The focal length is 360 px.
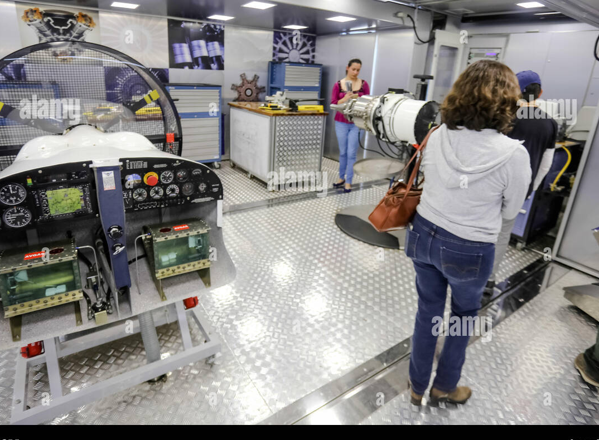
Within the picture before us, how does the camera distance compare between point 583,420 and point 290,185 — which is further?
point 290,185

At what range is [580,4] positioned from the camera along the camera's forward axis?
2.01 metres

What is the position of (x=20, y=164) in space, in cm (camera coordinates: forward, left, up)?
(147, 115, 23)

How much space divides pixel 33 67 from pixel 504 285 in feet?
11.1

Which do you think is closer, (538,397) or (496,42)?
(538,397)

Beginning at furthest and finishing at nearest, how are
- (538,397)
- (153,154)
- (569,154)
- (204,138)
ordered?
1. (204,138)
2. (569,154)
3. (538,397)
4. (153,154)

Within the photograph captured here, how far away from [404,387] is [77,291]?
1.67 m

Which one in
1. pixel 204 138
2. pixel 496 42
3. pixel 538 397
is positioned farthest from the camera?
pixel 204 138

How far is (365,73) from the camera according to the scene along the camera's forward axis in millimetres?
5619

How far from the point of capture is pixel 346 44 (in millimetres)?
5924

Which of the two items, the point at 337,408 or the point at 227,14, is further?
the point at 227,14

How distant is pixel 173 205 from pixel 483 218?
1.37 metres

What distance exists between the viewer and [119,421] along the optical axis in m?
1.71

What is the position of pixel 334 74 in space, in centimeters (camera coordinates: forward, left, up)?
(632, -62, 260)

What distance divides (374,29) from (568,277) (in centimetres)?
414

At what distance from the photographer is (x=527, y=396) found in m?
1.96

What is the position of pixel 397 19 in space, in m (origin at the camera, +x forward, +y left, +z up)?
(4.14, -1.15, 2.35)

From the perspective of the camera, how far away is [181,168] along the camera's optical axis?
160 cm

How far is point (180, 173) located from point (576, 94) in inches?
172

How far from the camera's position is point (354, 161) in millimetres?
4759

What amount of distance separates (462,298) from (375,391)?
76cm

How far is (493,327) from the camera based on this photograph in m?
2.48

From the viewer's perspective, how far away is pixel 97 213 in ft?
5.08
